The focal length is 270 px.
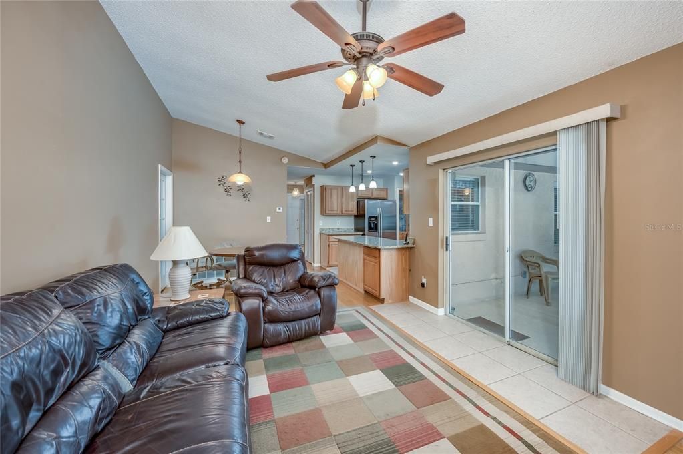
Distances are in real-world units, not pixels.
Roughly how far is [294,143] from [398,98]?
111 inches

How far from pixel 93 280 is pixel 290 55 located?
2.26 meters

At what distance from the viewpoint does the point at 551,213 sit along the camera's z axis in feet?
8.42

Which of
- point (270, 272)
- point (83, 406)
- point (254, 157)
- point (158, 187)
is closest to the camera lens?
point (83, 406)

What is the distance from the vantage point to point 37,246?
1489mm

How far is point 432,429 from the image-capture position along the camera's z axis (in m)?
1.70

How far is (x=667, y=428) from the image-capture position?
1746 mm

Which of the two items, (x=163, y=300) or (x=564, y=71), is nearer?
(x=564, y=71)

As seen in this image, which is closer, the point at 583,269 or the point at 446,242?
the point at 583,269

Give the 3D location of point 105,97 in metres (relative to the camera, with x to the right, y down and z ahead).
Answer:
(-1.96, -1.08, 2.25)

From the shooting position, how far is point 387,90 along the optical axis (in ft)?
9.05

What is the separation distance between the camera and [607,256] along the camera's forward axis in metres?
2.05

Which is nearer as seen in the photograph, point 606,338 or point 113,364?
point 113,364

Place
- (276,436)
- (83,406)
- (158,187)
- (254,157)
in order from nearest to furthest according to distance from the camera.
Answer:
(83,406), (276,436), (158,187), (254,157)

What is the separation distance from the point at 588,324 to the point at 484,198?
1690 millimetres

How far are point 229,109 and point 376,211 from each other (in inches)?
140

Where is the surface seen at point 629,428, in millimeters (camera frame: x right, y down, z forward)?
(1855, 1299, 1743)

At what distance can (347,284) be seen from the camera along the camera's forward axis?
5289 millimetres

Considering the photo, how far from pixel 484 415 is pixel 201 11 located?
3561 millimetres

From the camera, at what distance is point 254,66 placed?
2703mm

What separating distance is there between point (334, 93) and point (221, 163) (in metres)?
3.31

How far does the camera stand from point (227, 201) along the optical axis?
217 inches

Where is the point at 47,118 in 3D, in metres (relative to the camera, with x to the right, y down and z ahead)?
(-1.67, -0.62, 1.54)
